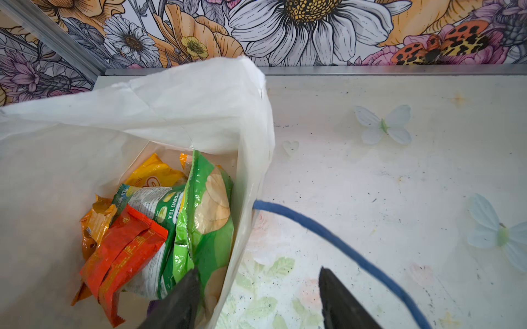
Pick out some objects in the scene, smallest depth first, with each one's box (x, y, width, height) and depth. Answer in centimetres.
- green chip bag: [172, 150, 62, 165], 18.6 cm
- red snack packet: [80, 205, 88, 122], 19.9 cm
- yellow snack packet: [86, 200, 31, 46], 23.7 cm
- yellow snack packet: [80, 209, 17, 52], 25.5 cm
- yellow snack packet: [123, 153, 63, 34], 31.4 cm

